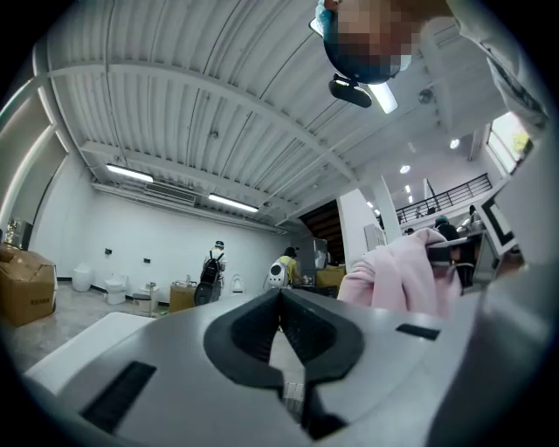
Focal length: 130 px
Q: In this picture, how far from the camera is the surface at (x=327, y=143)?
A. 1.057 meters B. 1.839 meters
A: B
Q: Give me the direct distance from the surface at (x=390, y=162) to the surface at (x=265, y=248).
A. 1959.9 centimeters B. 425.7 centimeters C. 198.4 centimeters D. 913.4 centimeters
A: B
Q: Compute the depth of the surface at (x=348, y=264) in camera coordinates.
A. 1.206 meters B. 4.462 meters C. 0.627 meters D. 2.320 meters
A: D
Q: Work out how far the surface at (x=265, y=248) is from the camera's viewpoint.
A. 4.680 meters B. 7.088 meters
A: A
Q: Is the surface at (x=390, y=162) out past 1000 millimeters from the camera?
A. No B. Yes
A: B
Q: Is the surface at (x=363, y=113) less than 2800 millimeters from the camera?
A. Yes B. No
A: A
